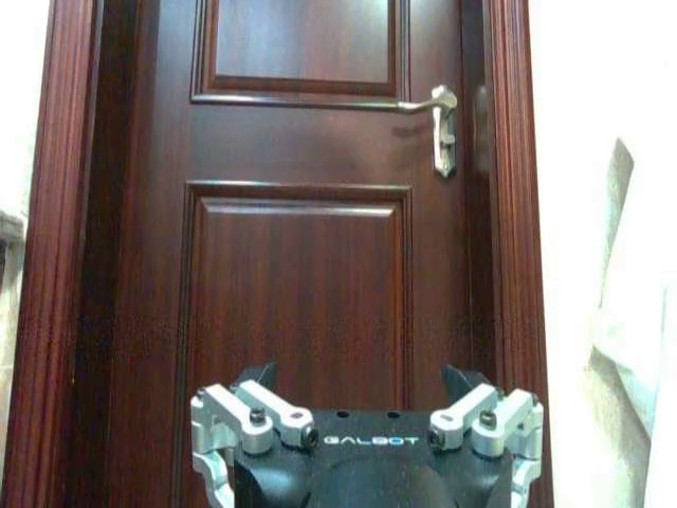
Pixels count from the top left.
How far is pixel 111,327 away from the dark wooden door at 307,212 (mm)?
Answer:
396 millimetres
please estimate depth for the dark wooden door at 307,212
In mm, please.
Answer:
687 millimetres
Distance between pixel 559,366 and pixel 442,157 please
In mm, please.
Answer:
358 millimetres
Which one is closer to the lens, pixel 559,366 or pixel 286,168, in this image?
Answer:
pixel 559,366
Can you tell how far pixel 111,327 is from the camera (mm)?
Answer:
622 millimetres
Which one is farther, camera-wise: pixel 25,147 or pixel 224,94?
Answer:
pixel 224,94
